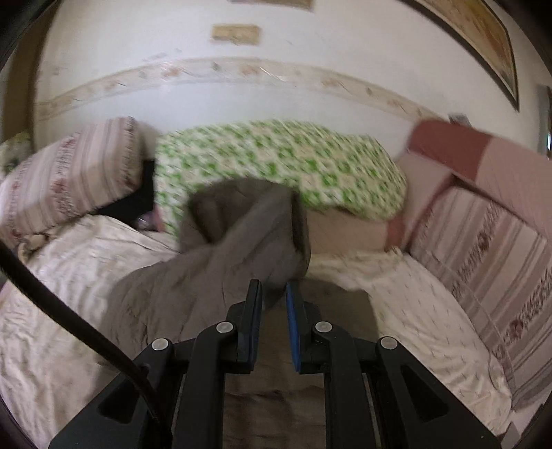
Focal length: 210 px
<question>How far away does pixel (296,351) sit from the point where this was shot? Reply in plain English.</question>
<answer>Seen from the camera, pixel (296,351) lies at a depth of 3 inches.</answer>
<question>What is the Euclidean distance between pixel (452,158) and pixel (219,359)? Reply in plain English.</question>
<answer>Pixel (219,359) lies at a distance from pixel (452,158) of about 33 inches.</answer>
<question>I wonder if pixel (219,359) is further away from the camera than pixel (452,158). True or false?</question>
<answer>false</answer>
<question>Which has the larger distance to the camera, pixel (284,99) or pixel (194,234)? Reply in plain English.</question>
<answer>In terms of distance to the camera, between pixel (284,99) and pixel (194,234) the larger belongs to pixel (284,99).</answer>
<question>Is pixel (158,121) more in the foreground than pixel (159,252)? True or false?</question>
<answer>false</answer>
